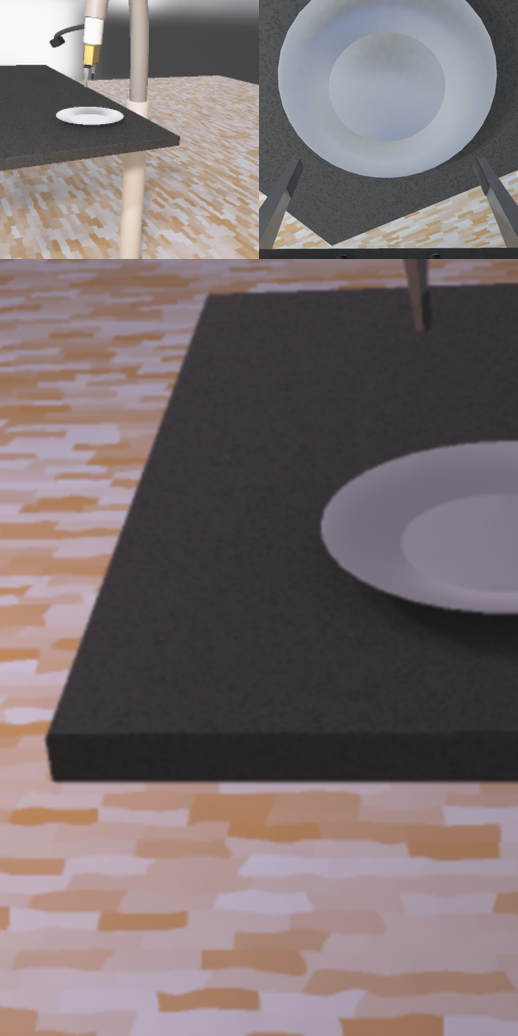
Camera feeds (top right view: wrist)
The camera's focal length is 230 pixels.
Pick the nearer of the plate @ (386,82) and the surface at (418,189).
The plate @ (386,82).
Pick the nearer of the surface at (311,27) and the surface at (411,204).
The surface at (311,27).
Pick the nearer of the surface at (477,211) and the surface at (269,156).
The surface at (269,156).
